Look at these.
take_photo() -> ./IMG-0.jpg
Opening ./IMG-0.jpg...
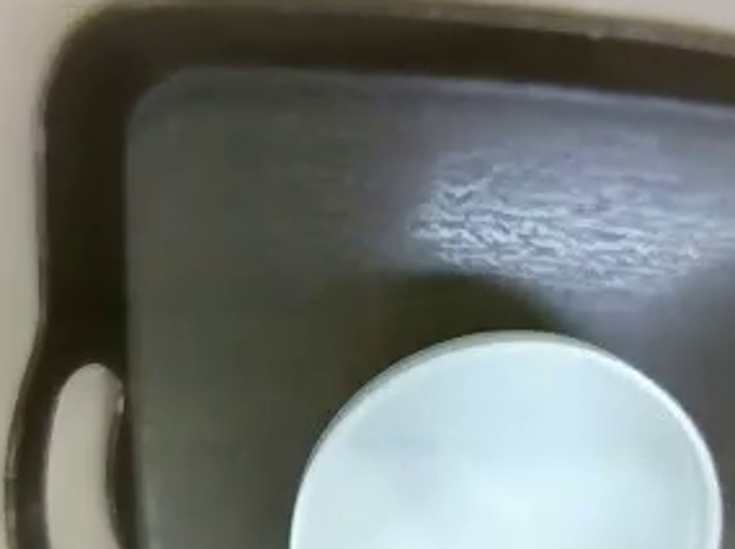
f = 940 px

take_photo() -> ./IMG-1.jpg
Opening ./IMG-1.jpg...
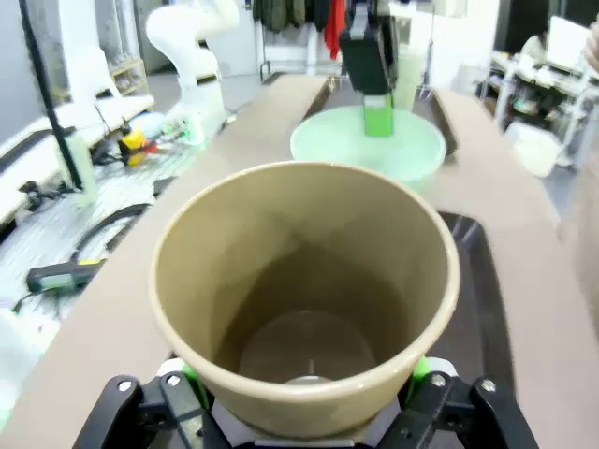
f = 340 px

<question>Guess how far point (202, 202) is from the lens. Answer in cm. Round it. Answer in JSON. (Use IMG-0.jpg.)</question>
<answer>{"value_cm": 26}</answer>
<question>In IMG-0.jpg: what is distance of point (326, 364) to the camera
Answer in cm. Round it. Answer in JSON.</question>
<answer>{"value_cm": 27}</answer>
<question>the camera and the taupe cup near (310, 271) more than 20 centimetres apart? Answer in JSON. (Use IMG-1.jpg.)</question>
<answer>{"value": false}</answer>
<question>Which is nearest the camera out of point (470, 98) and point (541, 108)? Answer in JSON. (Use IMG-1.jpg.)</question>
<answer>{"value": "point (470, 98)"}</answer>
